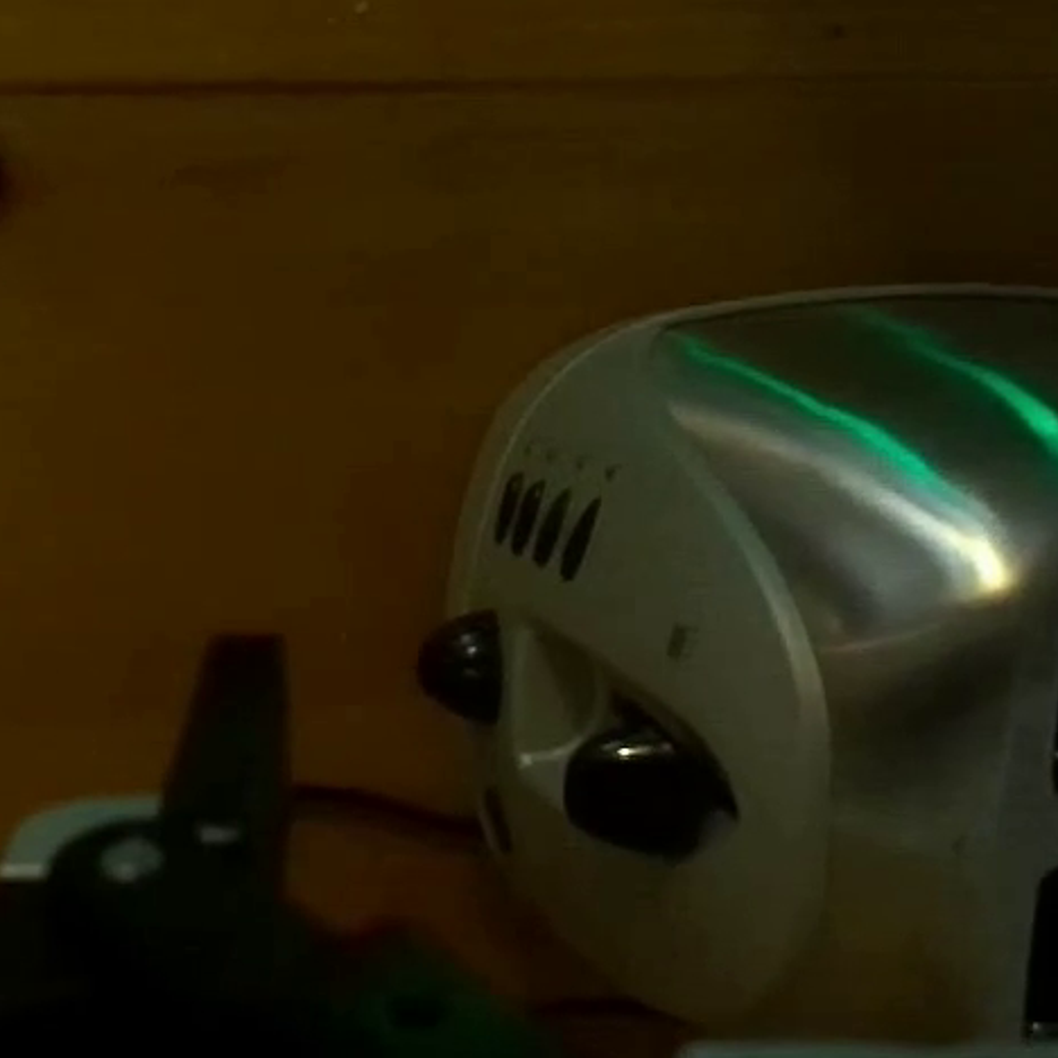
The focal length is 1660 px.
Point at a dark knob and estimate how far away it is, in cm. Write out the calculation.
Position in the image: (645, 790)
Opposite edges: (576, 751), (703, 829)
Span in pixels = √((703 − 576)² + (829 − 751)²) = 149 px
Physical span ≈ 2.4 cm
Distance from the camera = focal length × physical span / span in pixels = 1660 × 2.4 / 149 = 26.7 cm
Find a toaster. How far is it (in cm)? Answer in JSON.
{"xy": [876, 518], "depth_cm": 27.3}
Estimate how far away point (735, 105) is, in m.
0.416
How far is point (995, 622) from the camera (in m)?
0.256
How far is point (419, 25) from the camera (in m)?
0.400
